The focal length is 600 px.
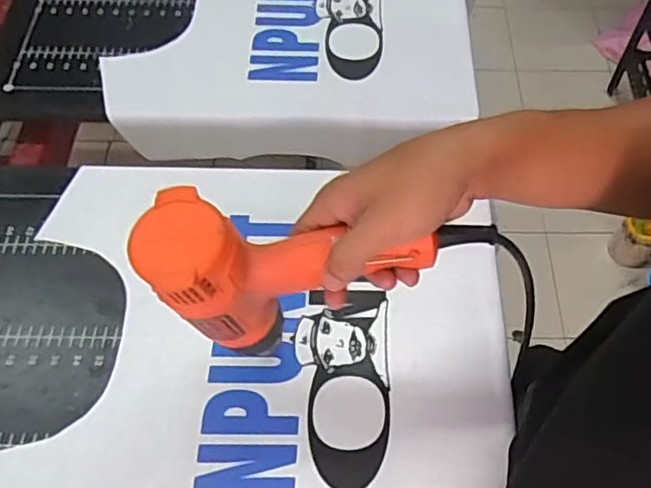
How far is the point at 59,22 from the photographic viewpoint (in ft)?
2.712

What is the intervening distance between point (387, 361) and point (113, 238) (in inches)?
12.08

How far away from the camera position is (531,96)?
202.9 centimetres

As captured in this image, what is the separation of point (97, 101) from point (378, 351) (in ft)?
1.512

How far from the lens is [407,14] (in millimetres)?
803

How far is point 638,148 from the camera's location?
1.207 feet

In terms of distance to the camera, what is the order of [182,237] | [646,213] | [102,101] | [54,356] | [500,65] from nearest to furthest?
1. [182,237]
2. [646,213]
3. [54,356]
4. [102,101]
5. [500,65]

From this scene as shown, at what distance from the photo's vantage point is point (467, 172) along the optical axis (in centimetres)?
34.4

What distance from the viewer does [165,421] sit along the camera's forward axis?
21.41 inches

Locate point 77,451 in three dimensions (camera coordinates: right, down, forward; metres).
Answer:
(-0.212, 0.178, 0.533)

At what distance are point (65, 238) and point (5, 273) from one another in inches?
2.52

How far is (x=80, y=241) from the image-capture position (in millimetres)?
645

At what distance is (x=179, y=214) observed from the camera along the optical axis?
371mm

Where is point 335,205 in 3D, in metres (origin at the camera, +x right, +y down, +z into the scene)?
(0.007, -0.024, 0.370)

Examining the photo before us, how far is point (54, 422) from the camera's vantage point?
552 mm

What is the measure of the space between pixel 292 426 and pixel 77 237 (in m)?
0.303

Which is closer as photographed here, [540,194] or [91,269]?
[540,194]

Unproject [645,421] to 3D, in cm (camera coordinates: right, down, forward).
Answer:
(15.0, 8.3, 27.3)

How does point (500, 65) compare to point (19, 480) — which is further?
point (500, 65)

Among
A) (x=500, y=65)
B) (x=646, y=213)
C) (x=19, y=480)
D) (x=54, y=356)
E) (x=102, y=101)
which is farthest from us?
(x=500, y=65)

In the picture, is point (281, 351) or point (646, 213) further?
point (281, 351)

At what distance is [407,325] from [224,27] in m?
0.480

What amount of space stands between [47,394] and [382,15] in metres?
0.603
